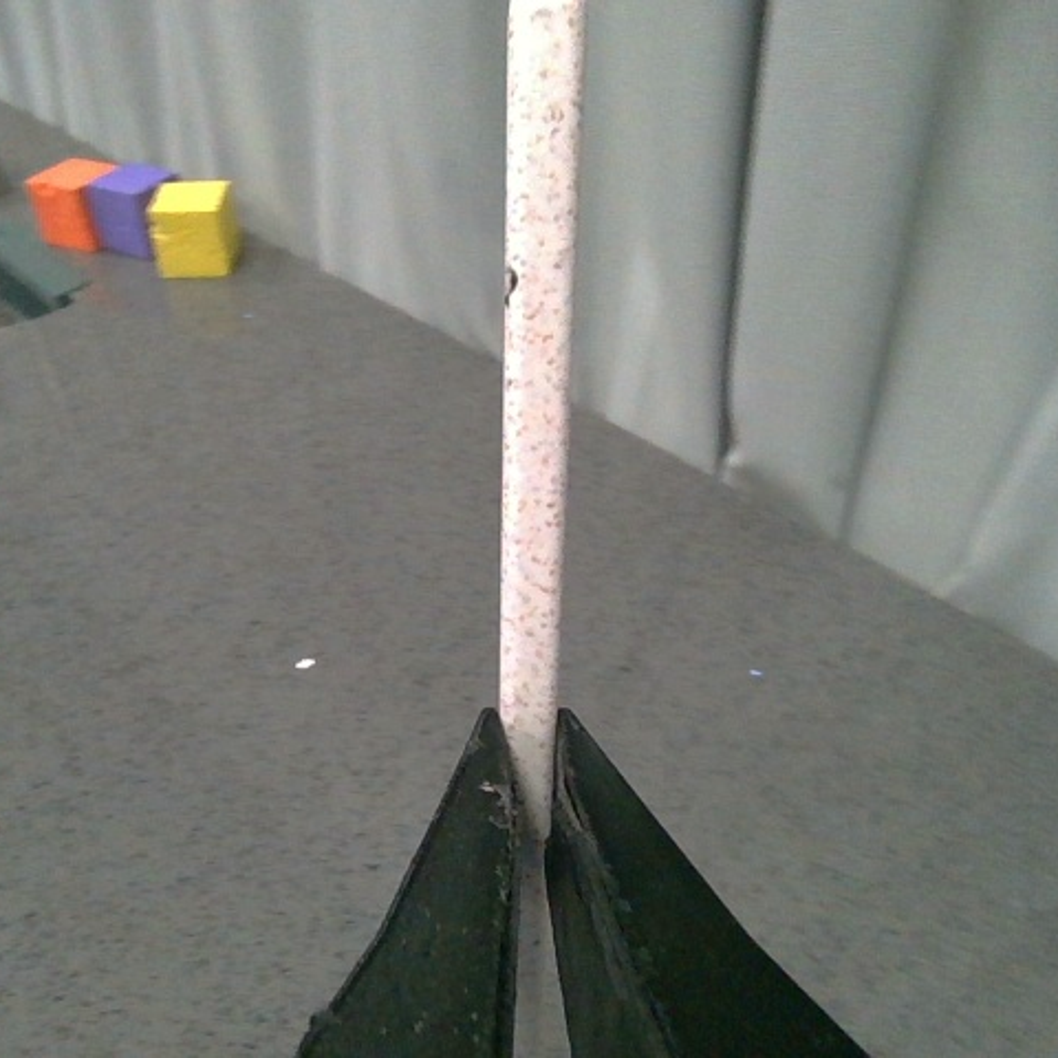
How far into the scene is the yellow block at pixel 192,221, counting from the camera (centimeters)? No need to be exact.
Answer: It's roughly 73cm from the lens.
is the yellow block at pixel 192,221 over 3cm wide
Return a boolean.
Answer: true
